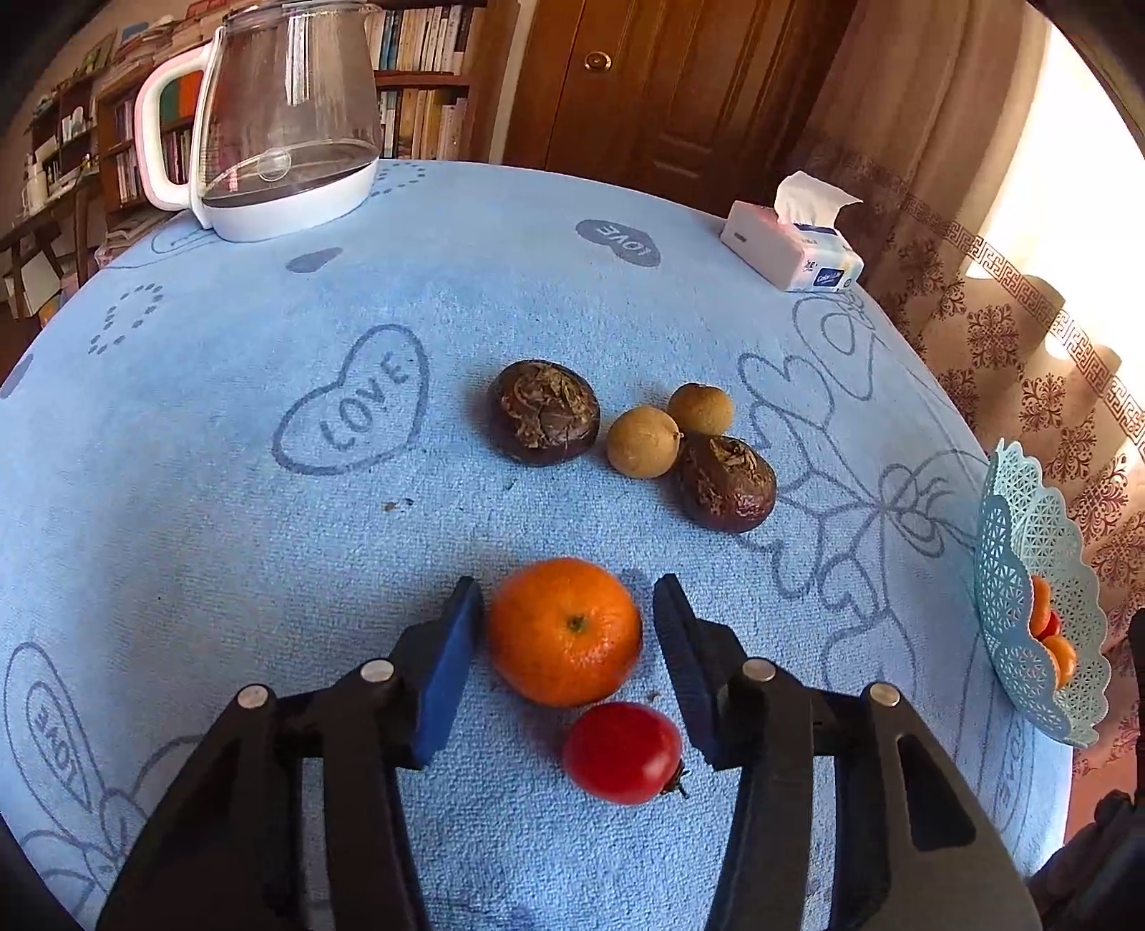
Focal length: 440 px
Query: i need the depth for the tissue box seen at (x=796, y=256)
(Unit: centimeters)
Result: Estimated at 29.6 cm.
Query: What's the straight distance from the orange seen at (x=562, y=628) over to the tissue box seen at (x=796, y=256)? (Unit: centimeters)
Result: Somewhere around 34.9 cm.
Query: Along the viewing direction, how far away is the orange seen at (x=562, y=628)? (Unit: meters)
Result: About 0.095 m.
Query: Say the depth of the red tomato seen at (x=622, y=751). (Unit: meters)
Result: That's 0.086 m.
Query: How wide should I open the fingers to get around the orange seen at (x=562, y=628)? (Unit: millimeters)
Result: Looks like 38 mm.
